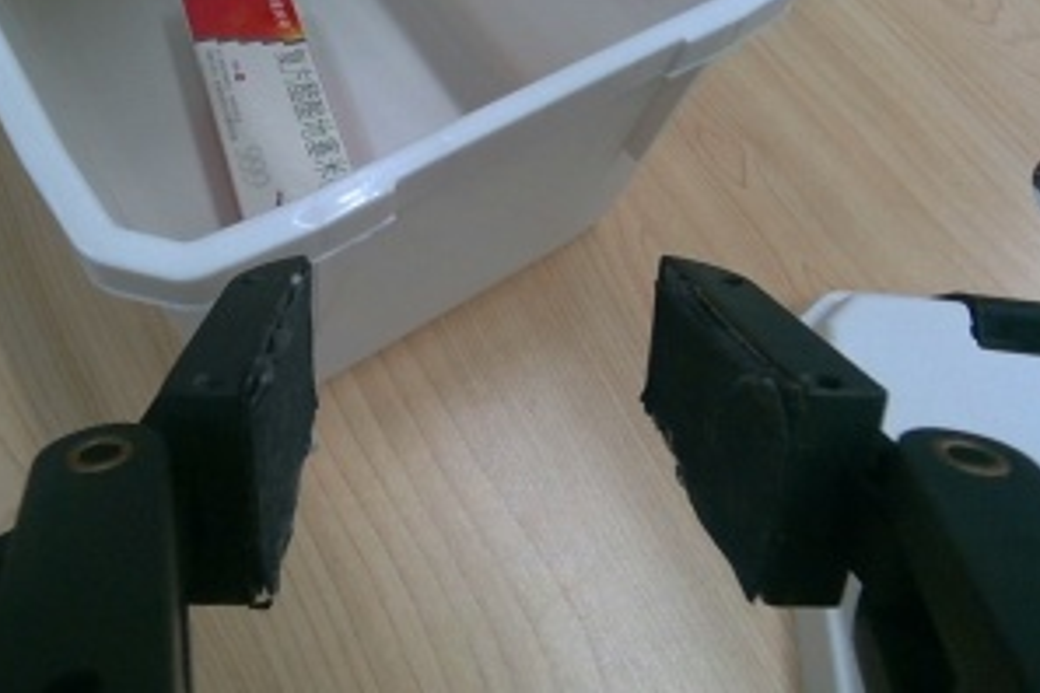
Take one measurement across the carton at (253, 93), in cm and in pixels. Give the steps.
Physical size ≈ 3.9 cm
Edges: (210, 106), (315, 77)
Size in the image = √((315 - 210)² + (106 - 77)²) = 109 px
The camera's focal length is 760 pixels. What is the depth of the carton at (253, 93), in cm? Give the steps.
Depth = focal length · physical size / size in the image = 760 · 3.9 / 109 = 27.2 cm
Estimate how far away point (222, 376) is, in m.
0.074
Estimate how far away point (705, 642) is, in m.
0.228
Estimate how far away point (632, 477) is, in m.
0.248
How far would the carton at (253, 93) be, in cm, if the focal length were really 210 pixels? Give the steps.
Depth = focal length · physical size / size in the image = 210 · 3.9 / 109 = 7.5 cm
